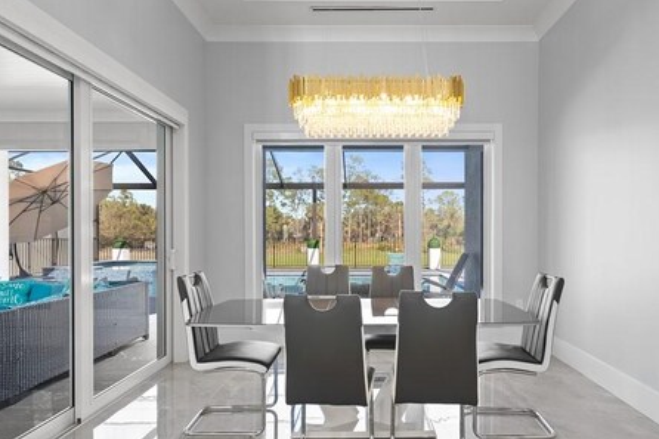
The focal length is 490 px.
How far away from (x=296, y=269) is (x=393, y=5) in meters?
2.78

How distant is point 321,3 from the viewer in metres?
4.61

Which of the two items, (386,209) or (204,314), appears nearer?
(204,314)

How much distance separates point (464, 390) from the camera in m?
2.24

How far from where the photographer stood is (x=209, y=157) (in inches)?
205

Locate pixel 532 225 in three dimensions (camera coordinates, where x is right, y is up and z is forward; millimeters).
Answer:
(2105, -62, 4947)

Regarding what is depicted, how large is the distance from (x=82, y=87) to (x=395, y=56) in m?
3.00

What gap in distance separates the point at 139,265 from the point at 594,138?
3.72 meters

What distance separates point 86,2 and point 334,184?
2.78 meters

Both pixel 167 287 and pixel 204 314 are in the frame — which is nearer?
pixel 204 314

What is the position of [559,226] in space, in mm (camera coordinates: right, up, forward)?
(2130, -69, 4408)

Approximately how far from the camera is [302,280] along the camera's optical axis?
5.29 meters

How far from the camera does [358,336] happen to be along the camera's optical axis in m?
2.25

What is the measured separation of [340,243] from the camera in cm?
520

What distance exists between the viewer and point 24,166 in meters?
2.79

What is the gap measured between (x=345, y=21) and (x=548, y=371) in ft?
12.3

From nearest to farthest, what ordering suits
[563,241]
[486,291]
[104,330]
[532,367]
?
[532,367], [104,330], [563,241], [486,291]

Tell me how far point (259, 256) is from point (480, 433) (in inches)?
122

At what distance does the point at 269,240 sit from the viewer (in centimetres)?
534

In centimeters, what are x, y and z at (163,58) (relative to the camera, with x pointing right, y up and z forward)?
(-131, 128, 410)

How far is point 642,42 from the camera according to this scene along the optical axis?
10.3 ft

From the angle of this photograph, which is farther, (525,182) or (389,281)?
(525,182)

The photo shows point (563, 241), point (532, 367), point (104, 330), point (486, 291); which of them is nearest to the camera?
point (532, 367)
